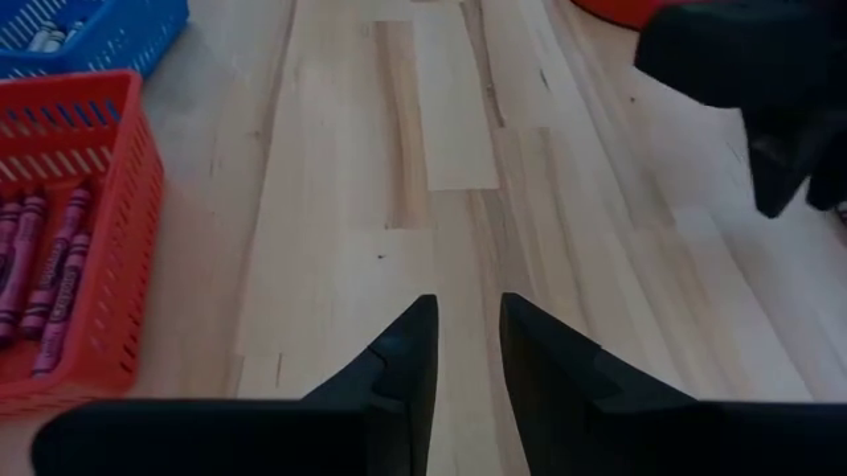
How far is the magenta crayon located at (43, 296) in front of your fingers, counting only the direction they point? 7.4 cm
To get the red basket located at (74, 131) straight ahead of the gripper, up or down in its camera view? Up
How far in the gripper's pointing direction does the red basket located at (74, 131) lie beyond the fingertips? 12.3 cm
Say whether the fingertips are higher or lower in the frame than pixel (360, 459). Higher
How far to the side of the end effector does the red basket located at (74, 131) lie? Left: 18.9 cm
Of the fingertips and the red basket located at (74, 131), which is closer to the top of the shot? The red basket located at (74, 131)
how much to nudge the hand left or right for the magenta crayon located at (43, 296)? Left: 18.5 cm
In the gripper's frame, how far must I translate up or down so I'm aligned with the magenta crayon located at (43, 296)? Down: 3.5 cm
